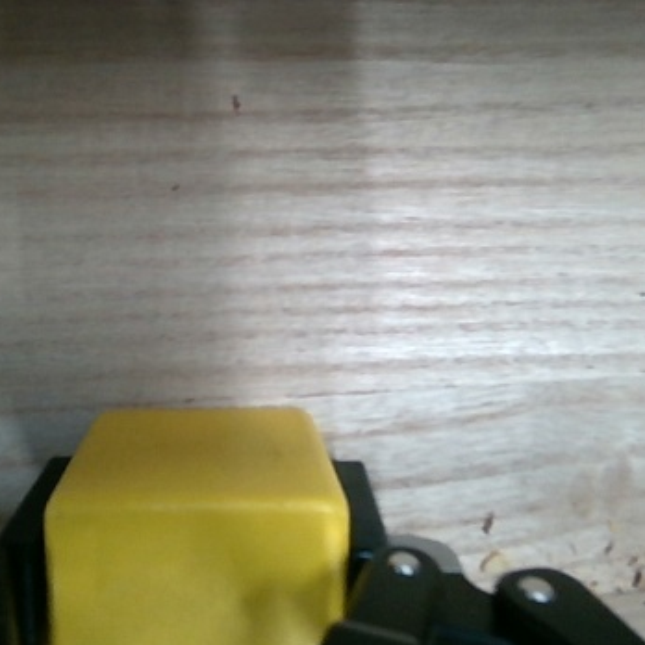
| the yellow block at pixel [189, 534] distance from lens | 114 mm |
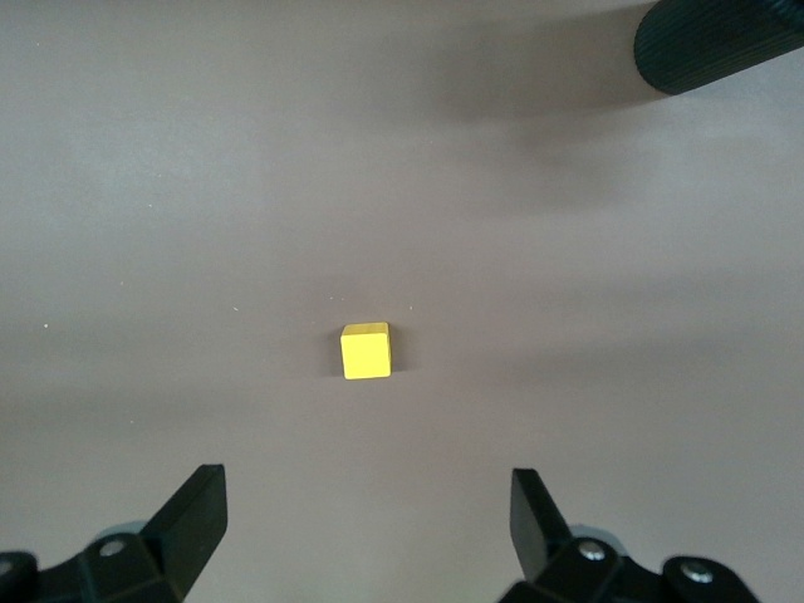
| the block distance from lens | 513 mm |
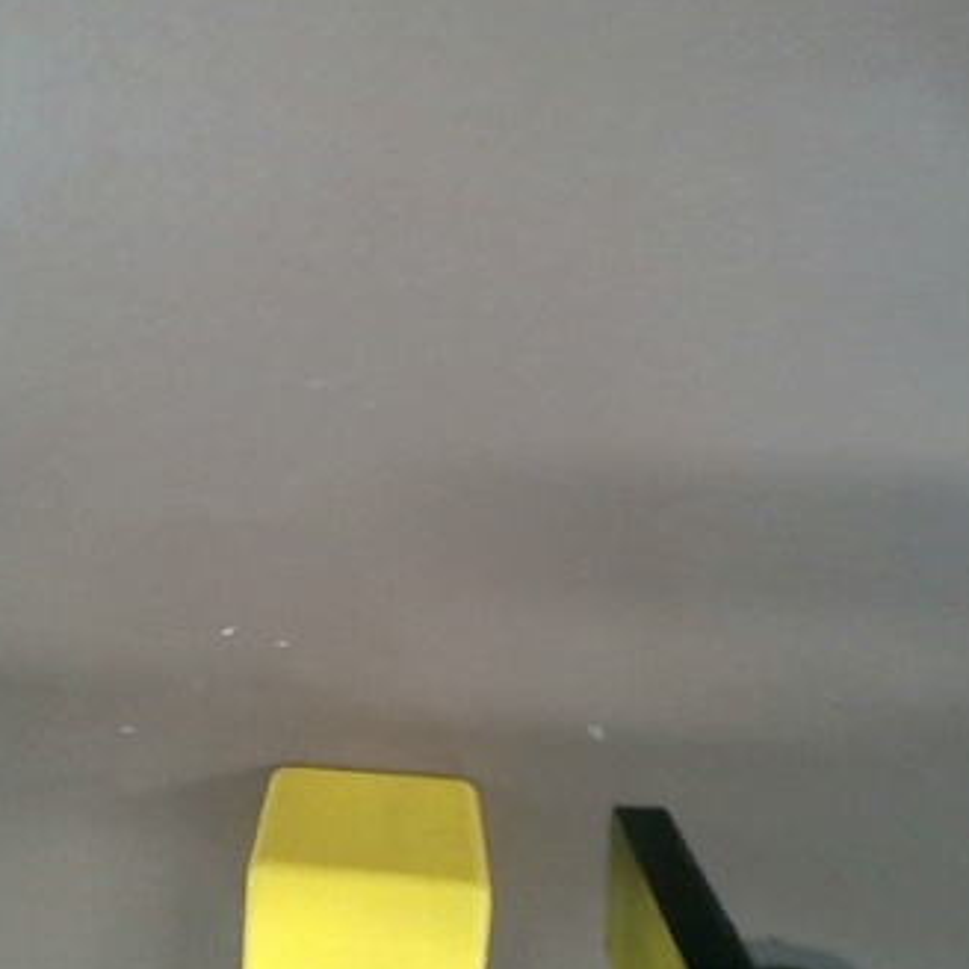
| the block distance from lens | 224 mm |
